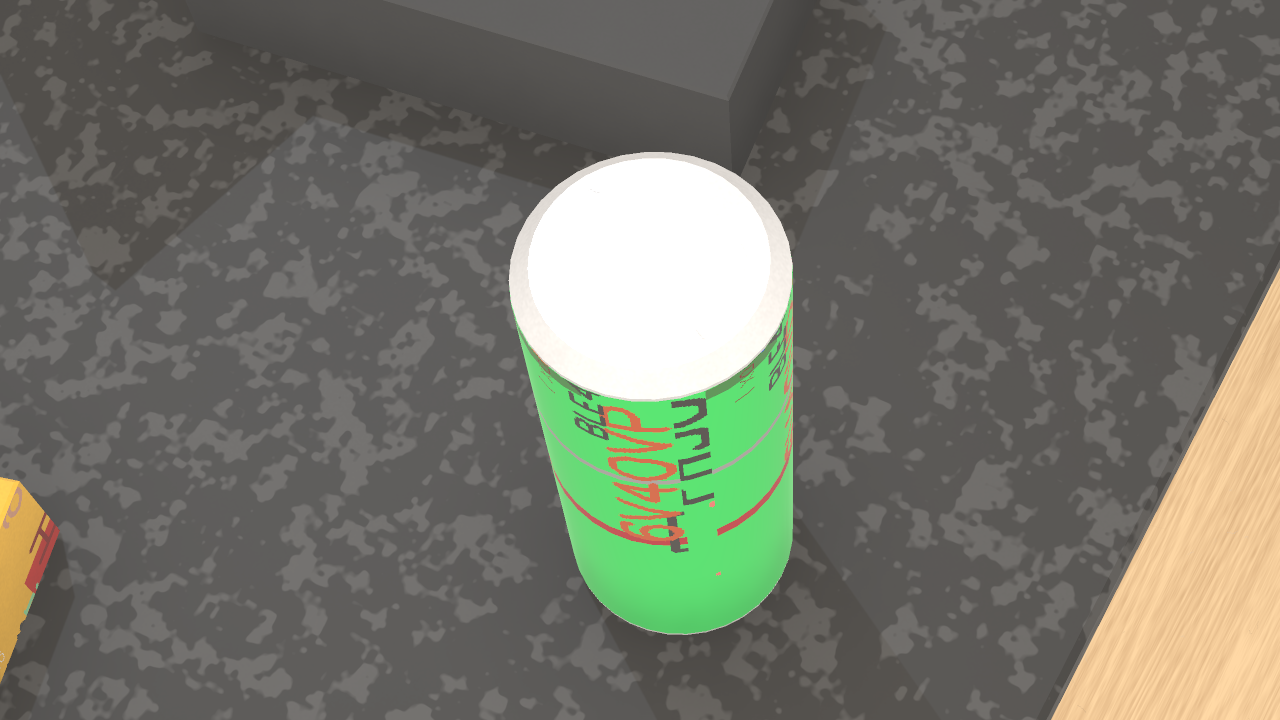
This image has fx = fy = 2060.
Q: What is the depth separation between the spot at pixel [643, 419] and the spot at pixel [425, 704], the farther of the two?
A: 105 mm
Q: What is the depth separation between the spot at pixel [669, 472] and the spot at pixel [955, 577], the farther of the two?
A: 89 mm
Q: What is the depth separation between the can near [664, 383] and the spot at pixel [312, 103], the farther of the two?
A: 194 mm
